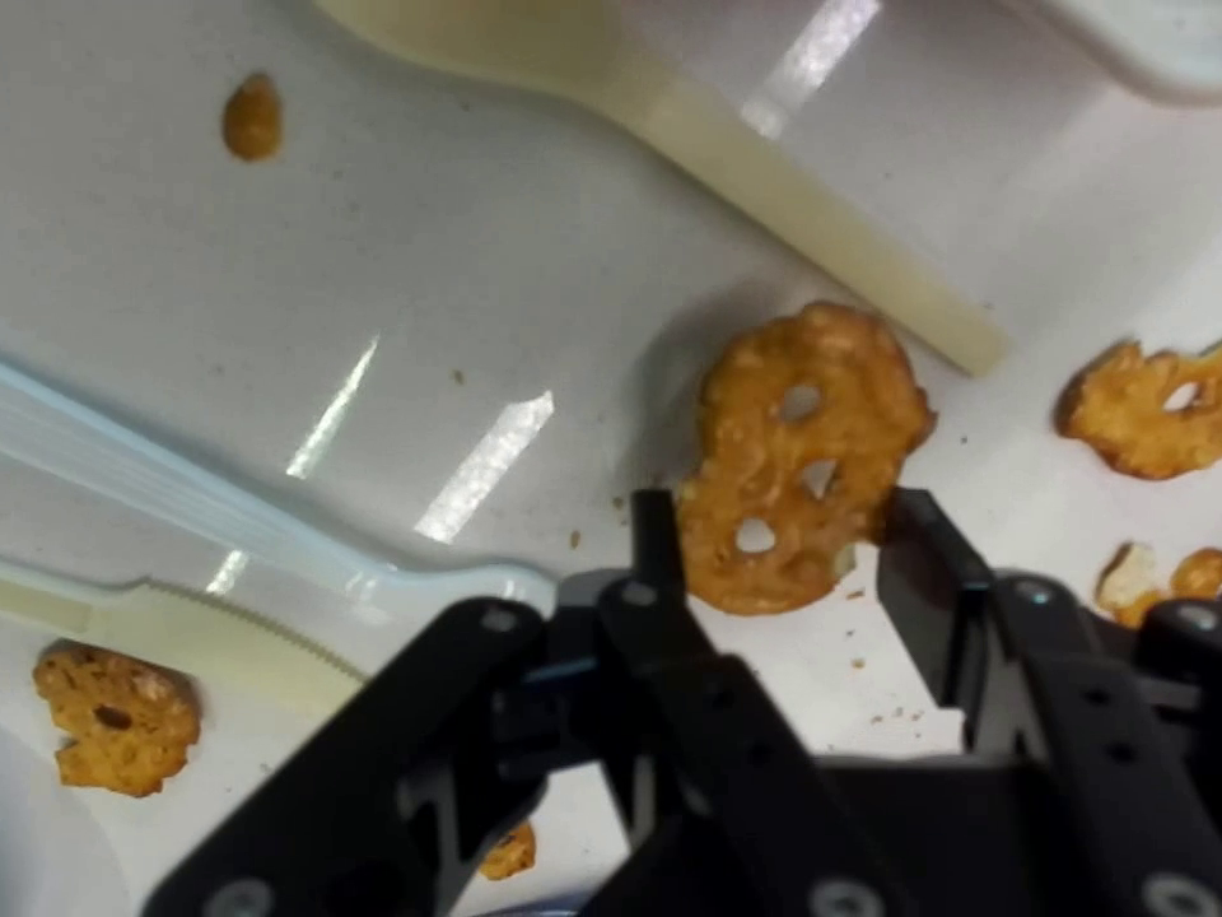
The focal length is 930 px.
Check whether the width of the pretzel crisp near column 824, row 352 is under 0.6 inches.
No.
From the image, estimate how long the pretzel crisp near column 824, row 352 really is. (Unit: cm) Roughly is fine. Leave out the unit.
6
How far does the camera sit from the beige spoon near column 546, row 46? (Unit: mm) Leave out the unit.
148
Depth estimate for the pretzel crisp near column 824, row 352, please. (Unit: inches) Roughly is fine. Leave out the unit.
6
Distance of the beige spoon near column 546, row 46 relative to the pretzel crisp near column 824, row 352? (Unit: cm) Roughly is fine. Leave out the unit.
7
